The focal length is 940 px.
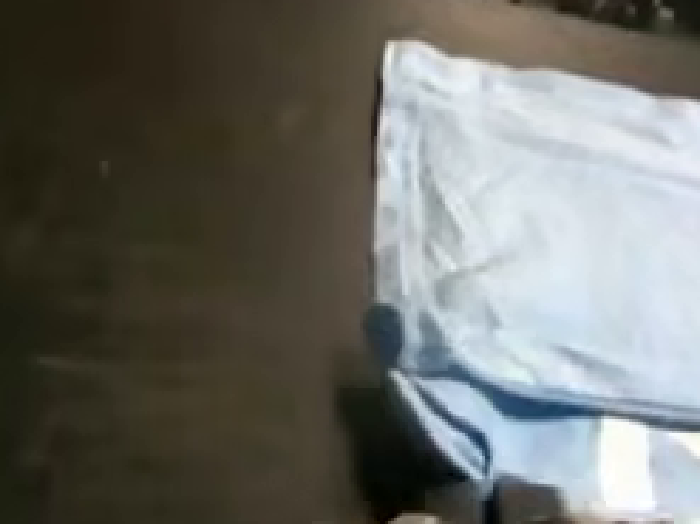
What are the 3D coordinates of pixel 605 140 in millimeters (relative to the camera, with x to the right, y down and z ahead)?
(117, -55, 415)

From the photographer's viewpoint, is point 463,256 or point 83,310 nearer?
point 83,310

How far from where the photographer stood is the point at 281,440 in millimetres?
229

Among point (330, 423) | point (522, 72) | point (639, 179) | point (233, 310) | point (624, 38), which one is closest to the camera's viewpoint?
point (330, 423)

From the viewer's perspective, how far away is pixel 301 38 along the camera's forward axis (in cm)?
45.7

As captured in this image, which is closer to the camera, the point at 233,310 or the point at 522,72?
the point at 233,310

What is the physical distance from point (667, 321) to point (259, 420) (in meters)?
0.149

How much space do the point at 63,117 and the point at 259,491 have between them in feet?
0.606

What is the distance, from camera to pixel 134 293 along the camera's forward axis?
0.875 feet

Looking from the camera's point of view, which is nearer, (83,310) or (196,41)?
(83,310)

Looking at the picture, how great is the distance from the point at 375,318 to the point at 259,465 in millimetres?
62

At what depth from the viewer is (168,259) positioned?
11.16 inches

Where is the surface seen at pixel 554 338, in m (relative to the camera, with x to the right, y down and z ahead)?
(0.063, 0.023, 0.280)

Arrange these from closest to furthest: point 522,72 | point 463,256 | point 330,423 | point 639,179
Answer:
point 330,423 → point 463,256 → point 639,179 → point 522,72

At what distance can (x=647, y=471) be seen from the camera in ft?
0.843

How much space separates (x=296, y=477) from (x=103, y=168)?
147 mm

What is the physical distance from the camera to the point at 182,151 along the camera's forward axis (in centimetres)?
34.1

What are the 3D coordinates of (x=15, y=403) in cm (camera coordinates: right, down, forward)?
(-7.6, 3.3, 22.3)

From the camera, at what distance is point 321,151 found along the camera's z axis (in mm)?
364

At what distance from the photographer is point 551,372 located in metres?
0.274

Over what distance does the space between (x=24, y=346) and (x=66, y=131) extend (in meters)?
0.118

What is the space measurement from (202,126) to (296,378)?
0.145 metres

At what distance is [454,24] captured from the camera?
52.4 cm
